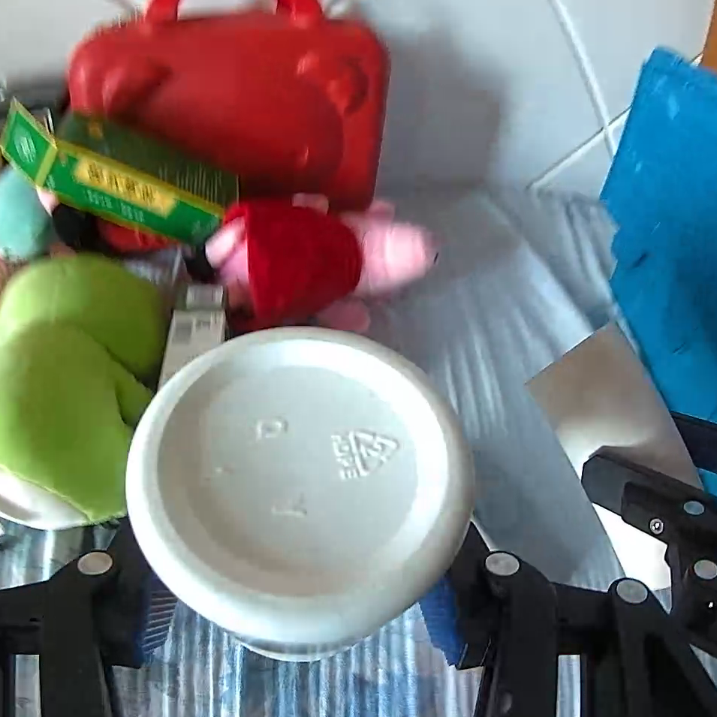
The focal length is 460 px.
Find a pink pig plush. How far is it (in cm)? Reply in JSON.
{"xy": [288, 261], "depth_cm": 31.7}
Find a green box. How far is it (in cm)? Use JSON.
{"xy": [113, 173], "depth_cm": 29.3}
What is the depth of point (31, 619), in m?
0.063
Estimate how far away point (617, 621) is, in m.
0.054
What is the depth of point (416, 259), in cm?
35.5
